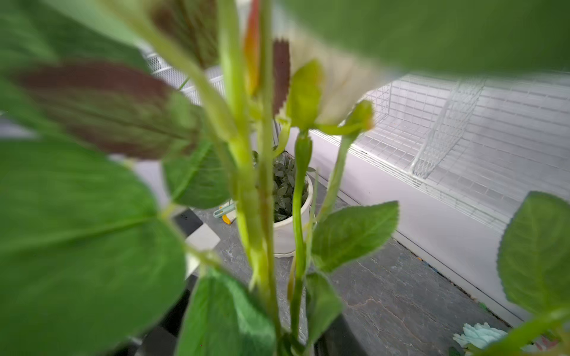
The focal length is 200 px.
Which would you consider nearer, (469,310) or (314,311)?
(314,311)

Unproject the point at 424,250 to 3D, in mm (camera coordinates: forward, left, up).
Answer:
(443, -307, -159)

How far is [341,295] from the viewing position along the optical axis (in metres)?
0.396

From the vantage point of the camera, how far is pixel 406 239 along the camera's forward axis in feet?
1.509

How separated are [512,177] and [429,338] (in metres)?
0.265

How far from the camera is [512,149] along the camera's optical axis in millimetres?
258

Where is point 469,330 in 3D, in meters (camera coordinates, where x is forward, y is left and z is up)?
(0.294, -0.271, -0.217)

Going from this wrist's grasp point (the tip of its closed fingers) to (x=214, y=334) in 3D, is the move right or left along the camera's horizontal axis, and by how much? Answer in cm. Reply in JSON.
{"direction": "left", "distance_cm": 2.2}

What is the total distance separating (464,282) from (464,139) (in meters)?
0.275

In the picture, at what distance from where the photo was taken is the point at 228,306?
6.8 cm

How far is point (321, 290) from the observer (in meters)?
0.080

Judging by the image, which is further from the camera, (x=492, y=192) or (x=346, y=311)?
(x=346, y=311)

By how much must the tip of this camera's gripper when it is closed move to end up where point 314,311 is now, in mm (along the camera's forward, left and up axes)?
(-23, -10, 4)

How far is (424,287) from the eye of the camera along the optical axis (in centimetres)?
38.2

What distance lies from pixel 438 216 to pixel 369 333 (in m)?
0.238

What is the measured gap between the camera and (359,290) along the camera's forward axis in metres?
0.398

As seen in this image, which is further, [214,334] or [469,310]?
[469,310]

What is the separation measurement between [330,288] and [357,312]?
0.369 m

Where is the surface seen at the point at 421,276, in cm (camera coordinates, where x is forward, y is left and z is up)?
(39.5, -26.8, -18.9)

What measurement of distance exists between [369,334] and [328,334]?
1.242 feet

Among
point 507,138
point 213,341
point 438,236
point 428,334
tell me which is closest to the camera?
point 213,341

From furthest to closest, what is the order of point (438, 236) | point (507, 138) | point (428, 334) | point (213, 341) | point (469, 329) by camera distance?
point (438, 236) > point (428, 334) > point (469, 329) > point (507, 138) > point (213, 341)

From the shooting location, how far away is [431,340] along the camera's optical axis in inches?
12.89

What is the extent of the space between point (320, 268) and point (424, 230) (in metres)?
0.447

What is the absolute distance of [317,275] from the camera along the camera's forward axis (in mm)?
86

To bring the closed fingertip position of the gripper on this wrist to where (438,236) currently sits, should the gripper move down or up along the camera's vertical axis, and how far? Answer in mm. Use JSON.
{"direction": "down", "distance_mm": 67}

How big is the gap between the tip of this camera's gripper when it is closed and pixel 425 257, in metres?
0.464
